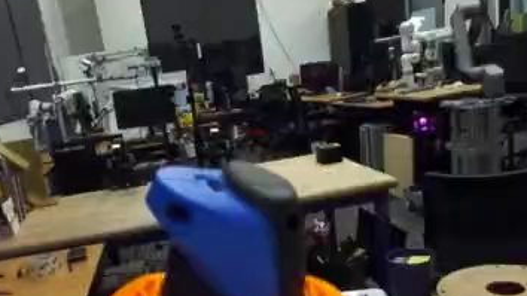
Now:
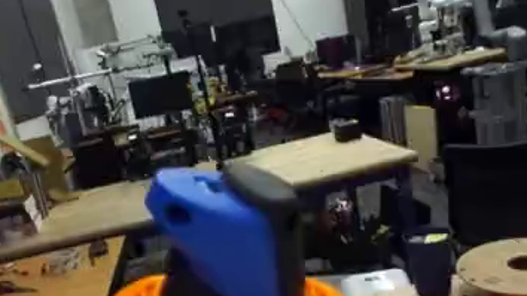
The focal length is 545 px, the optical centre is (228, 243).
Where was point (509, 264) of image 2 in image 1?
[488, 288]
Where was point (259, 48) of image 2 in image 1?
[244, 68]
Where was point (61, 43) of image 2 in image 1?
[47, 49]
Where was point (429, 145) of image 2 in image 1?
[406, 173]
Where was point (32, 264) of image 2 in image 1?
[7, 266]
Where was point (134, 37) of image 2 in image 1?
[120, 49]
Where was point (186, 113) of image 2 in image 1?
[170, 127]
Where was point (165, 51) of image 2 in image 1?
[154, 63]
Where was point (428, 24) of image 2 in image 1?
[409, 56]
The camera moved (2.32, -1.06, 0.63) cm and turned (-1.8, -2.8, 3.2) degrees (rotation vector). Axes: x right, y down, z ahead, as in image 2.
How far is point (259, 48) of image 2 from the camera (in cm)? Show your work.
In image 1: (244, 68)
Lens distortion: small
Corrected for the turn = (244, 68) rotated by (1.8, 2.8, -3.2) degrees = (261, 47)
Disparity in x = 261 - 259 = 2 px, too small to triangulate
Estimated depth: about 619.0 cm
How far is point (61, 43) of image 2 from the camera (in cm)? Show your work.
In image 1: (47, 49)
Lens distortion: small
Corrected for the turn = (47, 49) rotated by (1.8, 2.8, -3.2) degrees = (63, 42)
Disparity in x = 63 - 61 = 2 px, too small to triangulate
Estimated depth: about 569.7 cm
